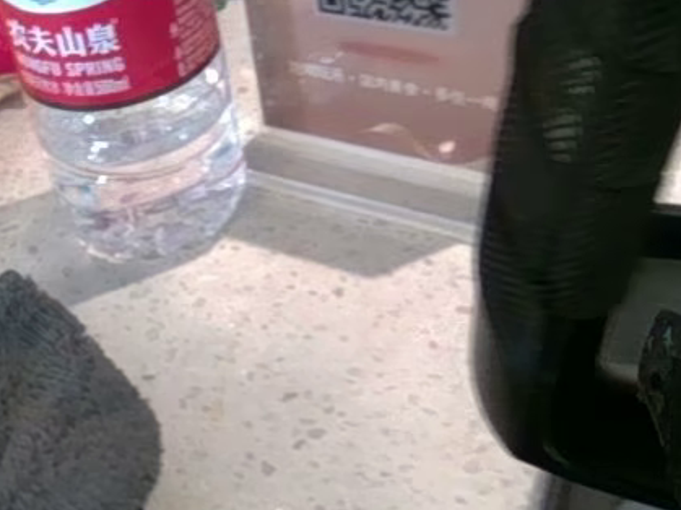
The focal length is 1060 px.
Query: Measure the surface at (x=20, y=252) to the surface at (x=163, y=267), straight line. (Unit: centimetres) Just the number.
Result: 5.4
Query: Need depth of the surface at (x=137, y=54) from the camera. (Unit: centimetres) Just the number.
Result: 29.3
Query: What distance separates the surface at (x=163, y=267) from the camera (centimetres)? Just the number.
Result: 34.0
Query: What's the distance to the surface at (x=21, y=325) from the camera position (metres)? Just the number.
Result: 0.285
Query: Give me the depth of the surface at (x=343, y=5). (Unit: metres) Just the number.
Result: 0.333
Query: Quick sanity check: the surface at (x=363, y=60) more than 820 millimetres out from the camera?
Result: nope
